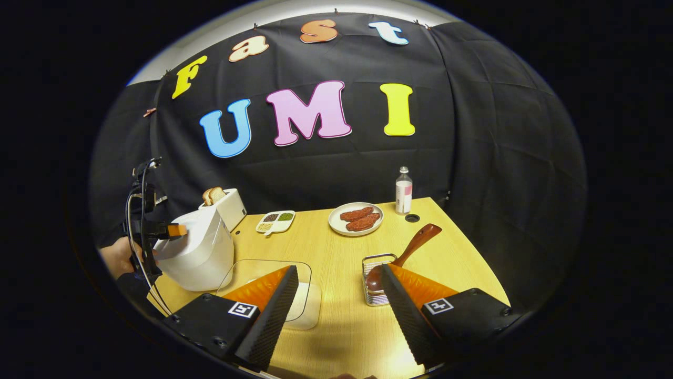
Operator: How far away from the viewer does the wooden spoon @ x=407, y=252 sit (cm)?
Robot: Close to 25.6 cm.
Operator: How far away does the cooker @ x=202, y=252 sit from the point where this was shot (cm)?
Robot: Roughly 27.6 cm from the viewpoint.
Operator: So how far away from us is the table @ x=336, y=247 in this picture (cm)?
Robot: It's about 50.1 cm away.
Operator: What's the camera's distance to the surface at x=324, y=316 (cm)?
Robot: Around 26.8 cm.
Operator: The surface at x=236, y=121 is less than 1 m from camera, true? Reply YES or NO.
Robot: YES
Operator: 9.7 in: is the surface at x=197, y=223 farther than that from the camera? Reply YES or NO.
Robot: YES
